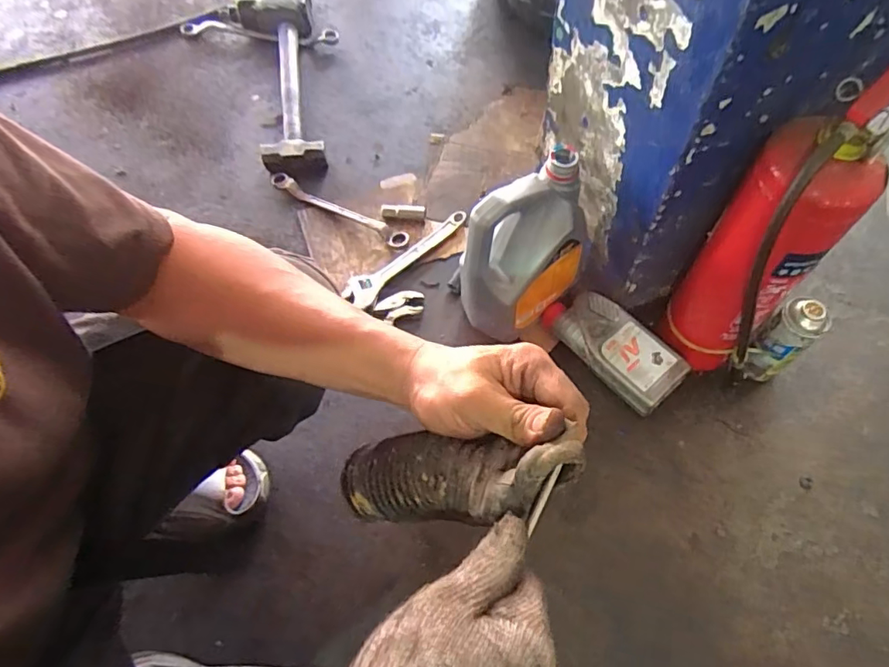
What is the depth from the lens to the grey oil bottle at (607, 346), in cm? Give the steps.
Opposite edges: (554, 303), (664, 400)
Physical size parallel to the image plane ~ 23.3 cm
Size in pixels = sqrt((664 - 554)**2 + (400 - 303)**2) = 147 px
Focal length ~ 530 px
Distance from the camera = focal length * physical size / size in pixels = 530 * 23.3 / 147 = 84.0 cm
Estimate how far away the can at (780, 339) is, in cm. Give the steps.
Opposite edges: (741, 377), (825, 304)
Physical size parallel to the image plane ~ 16.6 cm
Size in pixels = sqrt((825 - 741)**2 + (377 - 304)**2) = 111 px
Distance from the camera = focal length * physical size / size in pixels = 530 * 16.6 / 111 = 79.3 cm
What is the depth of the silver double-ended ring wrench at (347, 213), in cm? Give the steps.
Opposite edges: (270, 178), (407, 243)
Physical size parallel to the image plane ~ 27.6 cm
Size in pixels = sqrt((407 - 270)**2 + (243 - 178)**2) = 152 px
Distance from the camera = focal length * physical size / size in pixels = 530 * 27.6 / 152 = 96.2 cm
